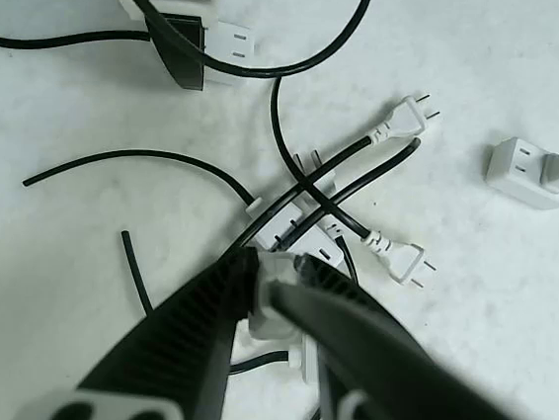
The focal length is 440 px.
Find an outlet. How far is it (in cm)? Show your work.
Position in the image: (521, 173)
Edge pixels: (521, 201), (546, 151)
Size in pixels = √((546 − 521)² + (201 − 151)²) = 56 px
Physical size ≈ 3.3 cm
Distance = focal length × physical size ÷ size in pixels = 440 × 3.3 ÷ 56 = 25.9 cm
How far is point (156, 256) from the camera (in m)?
0.235
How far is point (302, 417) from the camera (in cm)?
23.2
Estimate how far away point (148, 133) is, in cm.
24.8
